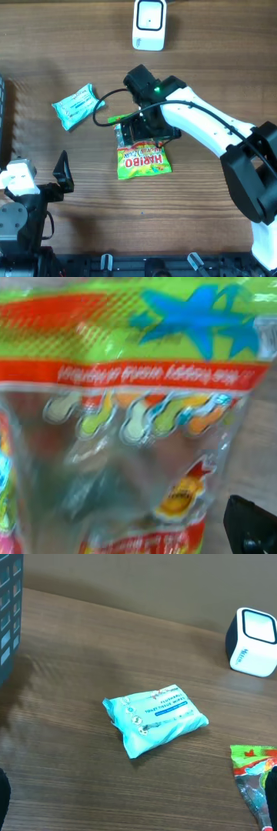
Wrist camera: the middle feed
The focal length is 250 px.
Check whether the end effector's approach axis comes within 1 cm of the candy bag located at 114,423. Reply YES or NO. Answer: NO
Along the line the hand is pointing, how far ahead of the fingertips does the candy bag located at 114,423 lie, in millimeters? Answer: 20 mm
